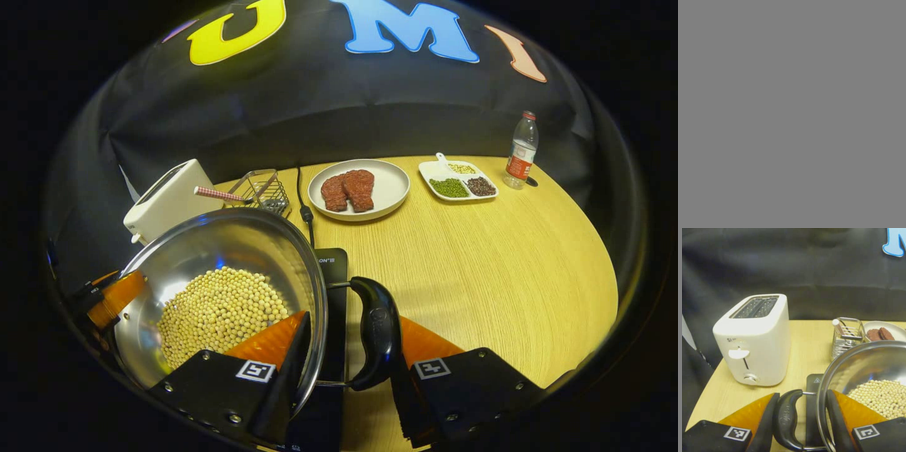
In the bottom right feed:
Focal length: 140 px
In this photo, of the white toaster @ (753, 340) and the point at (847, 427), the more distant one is the white toaster @ (753, 340).
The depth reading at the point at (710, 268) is 45.1 centimetres.
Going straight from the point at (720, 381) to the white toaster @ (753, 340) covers 22.0 centimetres.
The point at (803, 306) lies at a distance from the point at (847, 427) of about 56.7 centimetres.
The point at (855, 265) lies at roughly 45.8 centimetres from the camera.
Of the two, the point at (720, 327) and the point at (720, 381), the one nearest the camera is the point at (720, 327).
